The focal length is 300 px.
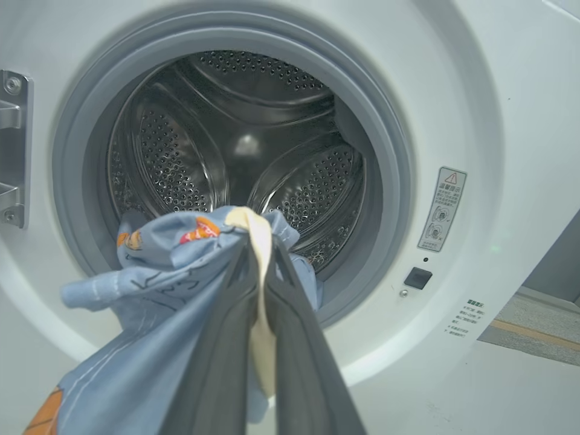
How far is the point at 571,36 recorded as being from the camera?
0.23 meters

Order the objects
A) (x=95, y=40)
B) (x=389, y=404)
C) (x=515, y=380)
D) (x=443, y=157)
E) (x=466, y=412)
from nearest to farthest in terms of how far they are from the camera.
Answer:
(x=95, y=40) < (x=443, y=157) < (x=389, y=404) < (x=466, y=412) < (x=515, y=380)

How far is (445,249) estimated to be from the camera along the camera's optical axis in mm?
307

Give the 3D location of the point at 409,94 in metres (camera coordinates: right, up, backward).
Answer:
(0.098, 0.100, -0.251)

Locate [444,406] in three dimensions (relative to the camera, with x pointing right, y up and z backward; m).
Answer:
(0.450, -0.550, -0.839)

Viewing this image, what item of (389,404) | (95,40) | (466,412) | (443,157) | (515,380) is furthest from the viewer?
(515,380)

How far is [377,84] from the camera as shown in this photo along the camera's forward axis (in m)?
0.25

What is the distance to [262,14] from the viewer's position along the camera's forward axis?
22.3 cm

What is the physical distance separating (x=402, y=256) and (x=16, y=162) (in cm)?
37.3

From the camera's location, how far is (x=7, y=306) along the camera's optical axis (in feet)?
0.91

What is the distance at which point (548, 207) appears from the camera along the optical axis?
27.7 cm

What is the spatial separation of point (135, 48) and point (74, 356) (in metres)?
0.33

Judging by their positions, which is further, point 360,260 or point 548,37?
point 360,260

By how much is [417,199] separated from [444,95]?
0.09m

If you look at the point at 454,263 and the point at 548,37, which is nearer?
the point at 548,37

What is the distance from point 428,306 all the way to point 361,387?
12.8cm

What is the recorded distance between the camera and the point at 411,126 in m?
0.26

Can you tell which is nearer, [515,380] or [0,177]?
[0,177]

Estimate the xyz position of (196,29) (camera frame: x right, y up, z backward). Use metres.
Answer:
(-0.070, 0.141, -0.221)

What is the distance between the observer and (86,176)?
0.26 metres

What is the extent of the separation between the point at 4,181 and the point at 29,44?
120 millimetres

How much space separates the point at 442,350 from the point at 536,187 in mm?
195

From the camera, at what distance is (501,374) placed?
1091 millimetres
